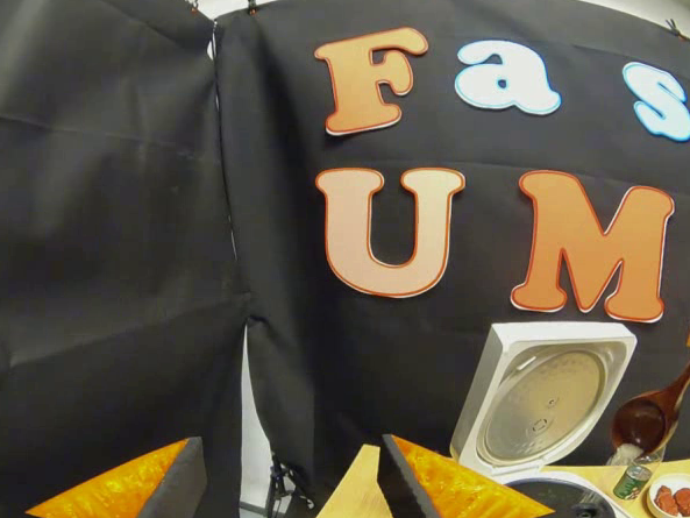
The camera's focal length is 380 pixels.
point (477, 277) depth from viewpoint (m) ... 0.71
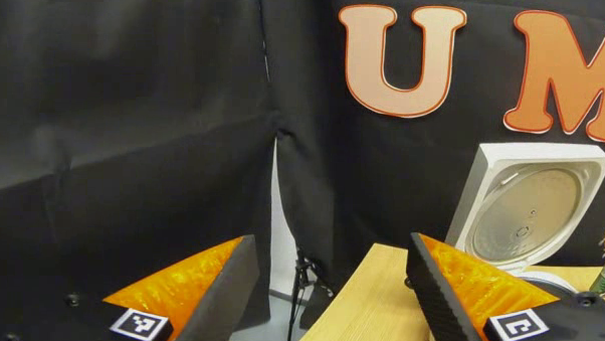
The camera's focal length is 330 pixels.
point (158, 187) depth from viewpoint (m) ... 0.58
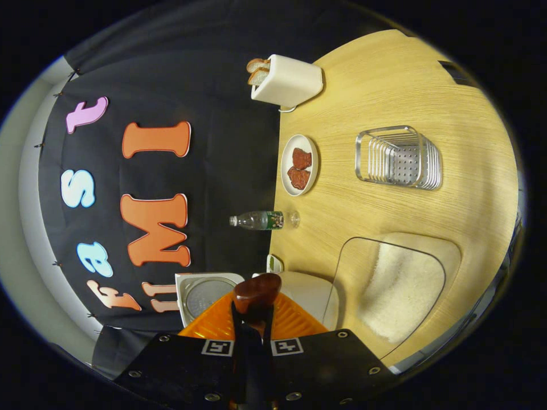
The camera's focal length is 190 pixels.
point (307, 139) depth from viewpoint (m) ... 0.48
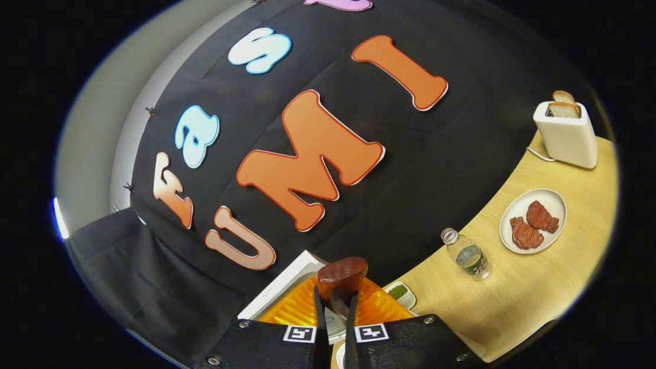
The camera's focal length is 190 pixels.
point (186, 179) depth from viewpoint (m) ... 0.60
